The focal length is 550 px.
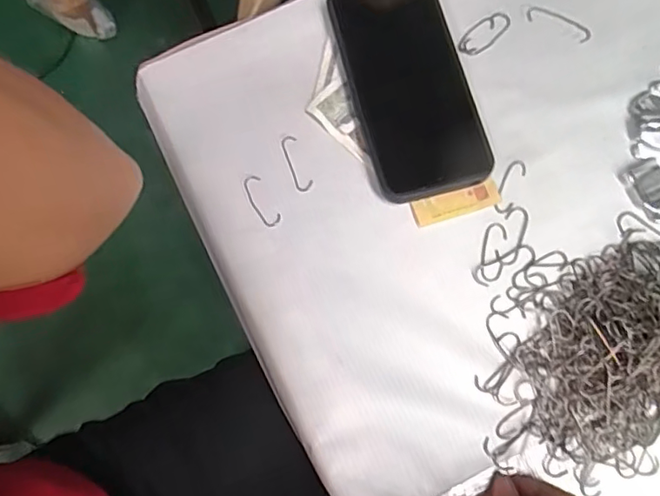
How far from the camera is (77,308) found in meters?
1.181

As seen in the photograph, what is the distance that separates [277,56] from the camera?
420 millimetres

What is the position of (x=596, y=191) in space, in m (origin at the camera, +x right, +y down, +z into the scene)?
(0.190, -0.041, 0.382)

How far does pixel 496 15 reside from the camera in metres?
0.424

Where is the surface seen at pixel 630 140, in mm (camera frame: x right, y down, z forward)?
(219, -78, 389)

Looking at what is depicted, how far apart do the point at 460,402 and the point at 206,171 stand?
0.783 feet

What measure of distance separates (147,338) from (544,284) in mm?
1018

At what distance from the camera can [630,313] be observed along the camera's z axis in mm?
333

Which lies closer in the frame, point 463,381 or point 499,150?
point 463,381

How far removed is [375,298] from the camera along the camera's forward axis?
0.364 meters

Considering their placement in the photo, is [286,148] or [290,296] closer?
[290,296]

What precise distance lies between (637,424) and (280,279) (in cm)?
24.7

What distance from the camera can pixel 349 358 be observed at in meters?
0.355

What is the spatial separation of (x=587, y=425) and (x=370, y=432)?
13.8 centimetres

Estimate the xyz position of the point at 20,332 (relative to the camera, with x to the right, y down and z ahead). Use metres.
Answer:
(-0.637, 0.178, 1.173)

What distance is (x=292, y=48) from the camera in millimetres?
421

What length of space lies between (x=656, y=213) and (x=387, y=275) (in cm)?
19.4

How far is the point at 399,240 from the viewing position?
0.376 m

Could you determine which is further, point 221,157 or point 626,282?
point 221,157

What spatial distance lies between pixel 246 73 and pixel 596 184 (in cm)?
26.7

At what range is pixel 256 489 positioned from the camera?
403 mm

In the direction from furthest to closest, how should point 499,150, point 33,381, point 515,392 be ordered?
point 33,381 > point 499,150 > point 515,392

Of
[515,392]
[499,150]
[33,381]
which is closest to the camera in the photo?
[515,392]
